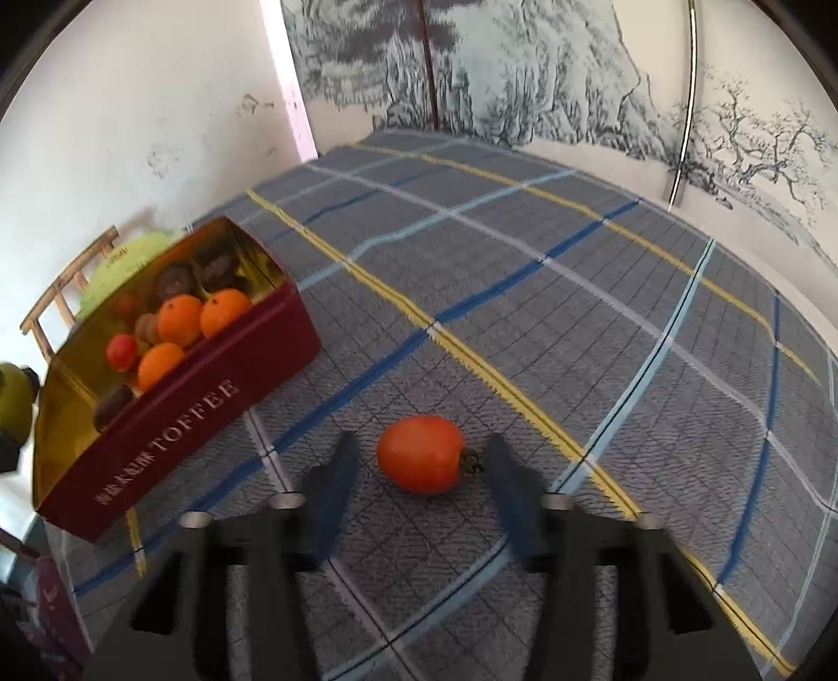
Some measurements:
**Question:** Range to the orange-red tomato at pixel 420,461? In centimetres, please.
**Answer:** roughly 11 cm

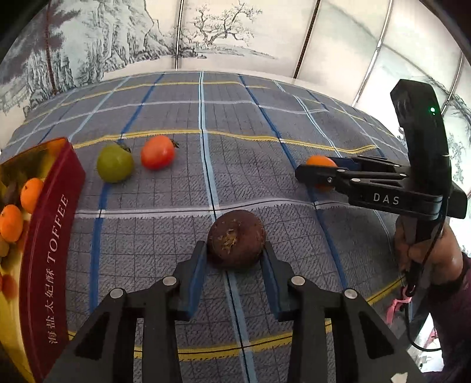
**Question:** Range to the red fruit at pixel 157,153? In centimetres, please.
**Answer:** roughly 15 cm

